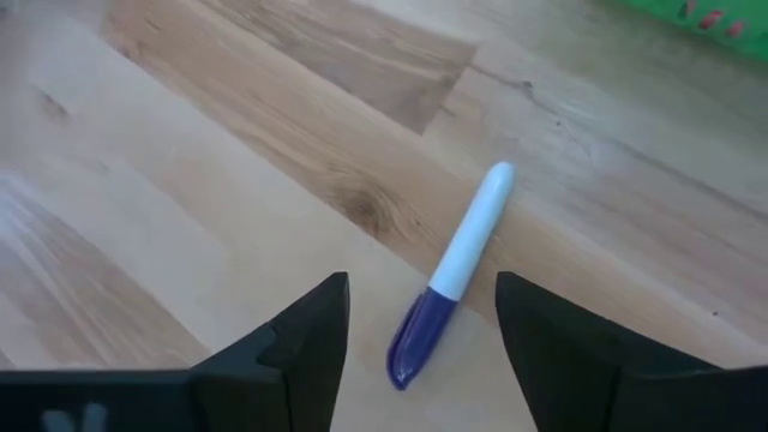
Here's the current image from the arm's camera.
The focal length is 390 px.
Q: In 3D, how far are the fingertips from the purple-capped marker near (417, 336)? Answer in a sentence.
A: The separation between the fingertips and the purple-capped marker measures 0.041 m.
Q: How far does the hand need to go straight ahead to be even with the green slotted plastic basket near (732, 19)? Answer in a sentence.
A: Measured along the approach axis, the fingertips are short of the green slotted plastic basket by 0.029 m.
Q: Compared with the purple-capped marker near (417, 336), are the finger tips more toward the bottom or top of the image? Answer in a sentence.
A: The finger tips are nearer the top of the image than the purple-capped marker near (417, 336).
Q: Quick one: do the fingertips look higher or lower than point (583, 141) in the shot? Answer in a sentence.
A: In the shot, the fingertips appear lower than point (583, 141).
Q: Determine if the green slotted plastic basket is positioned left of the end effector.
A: no
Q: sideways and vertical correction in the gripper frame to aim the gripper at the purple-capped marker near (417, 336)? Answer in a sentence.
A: Aligning the claw with the purple-capped marker near (417, 336) in gripper coordinates takes 0.001 m right and 0.035 m down.
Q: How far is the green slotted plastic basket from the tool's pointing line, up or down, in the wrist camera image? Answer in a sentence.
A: In end-effector coordinates, the vertical delta from the gripper's pointing axis to the green slotted plastic basket is 0.070 m up.
